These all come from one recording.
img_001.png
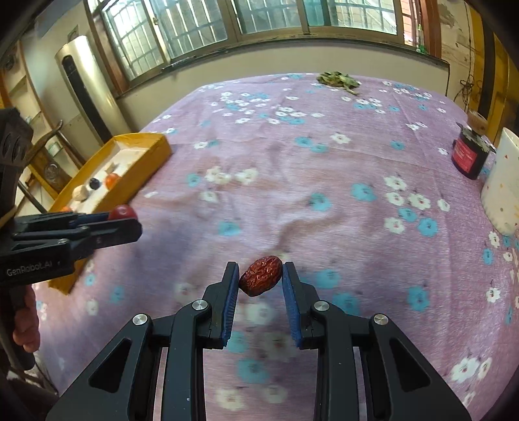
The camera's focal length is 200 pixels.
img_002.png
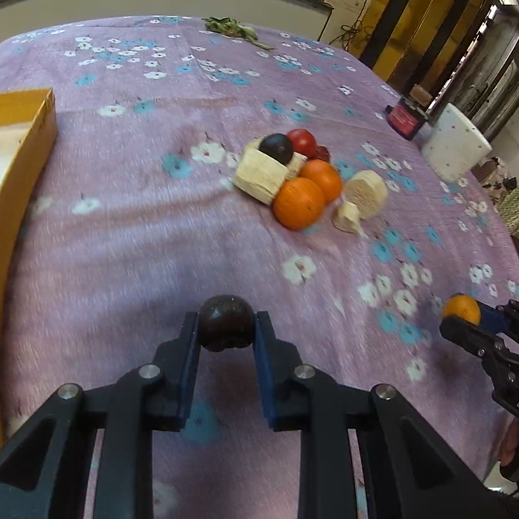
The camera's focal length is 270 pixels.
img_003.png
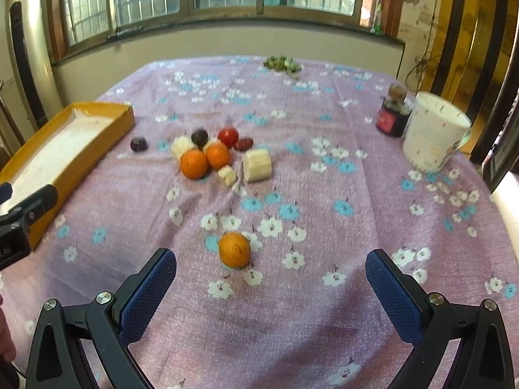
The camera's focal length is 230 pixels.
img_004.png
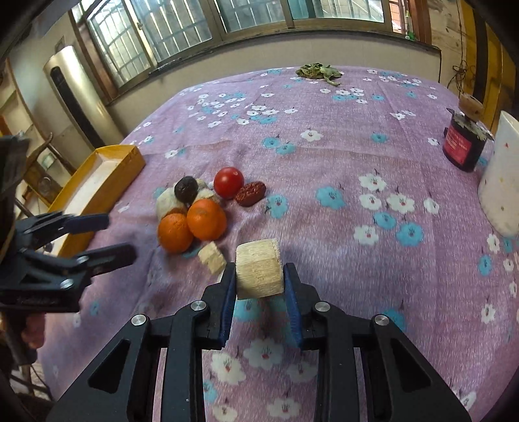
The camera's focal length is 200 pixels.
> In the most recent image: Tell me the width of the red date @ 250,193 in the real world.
0.020 m
